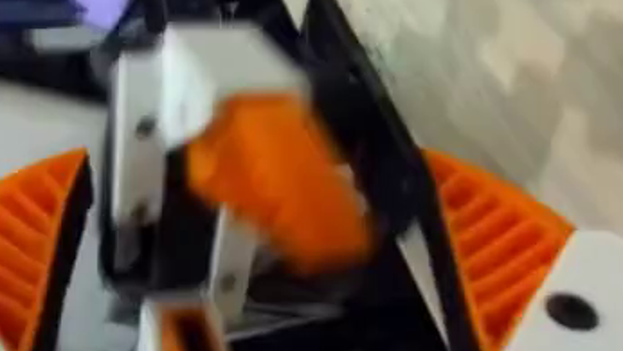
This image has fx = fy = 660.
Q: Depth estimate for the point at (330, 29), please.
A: 45.3 cm.
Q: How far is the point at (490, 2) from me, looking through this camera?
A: 31.7 cm.
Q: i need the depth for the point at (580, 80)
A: 28.1 cm.
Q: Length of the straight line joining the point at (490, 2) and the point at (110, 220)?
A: 20.2 cm.
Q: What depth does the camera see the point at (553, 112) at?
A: 29.8 cm.
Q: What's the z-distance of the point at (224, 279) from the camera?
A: 30.6 cm.
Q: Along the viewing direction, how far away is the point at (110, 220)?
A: 27.1 cm.
